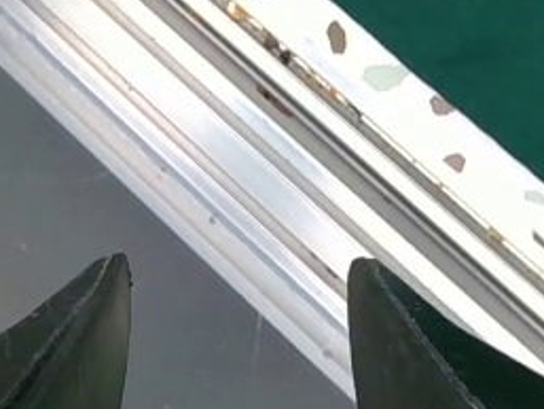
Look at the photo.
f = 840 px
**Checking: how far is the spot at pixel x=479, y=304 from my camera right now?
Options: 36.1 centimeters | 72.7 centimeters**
36.1 centimeters

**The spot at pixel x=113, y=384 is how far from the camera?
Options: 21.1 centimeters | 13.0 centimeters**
13.0 centimeters

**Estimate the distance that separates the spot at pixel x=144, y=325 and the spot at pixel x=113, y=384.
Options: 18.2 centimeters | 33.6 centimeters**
33.6 centimeters

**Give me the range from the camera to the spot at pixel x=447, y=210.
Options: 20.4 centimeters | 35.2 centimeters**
35.2 centimeters

